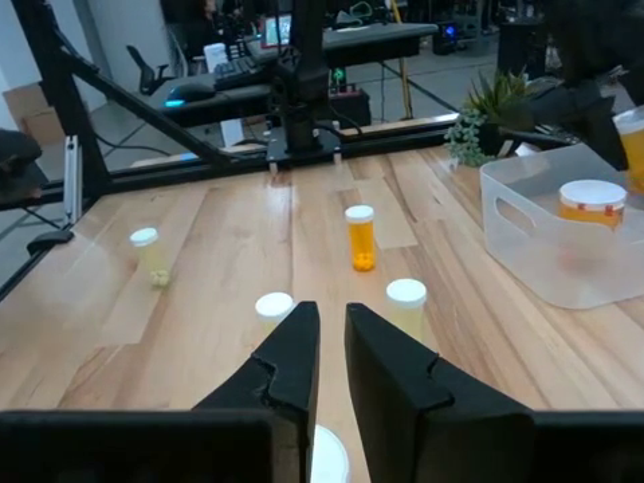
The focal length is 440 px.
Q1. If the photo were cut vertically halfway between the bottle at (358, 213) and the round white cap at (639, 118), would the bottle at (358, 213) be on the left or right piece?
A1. left

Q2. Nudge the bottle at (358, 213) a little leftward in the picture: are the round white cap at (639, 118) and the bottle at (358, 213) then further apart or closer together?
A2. further apart

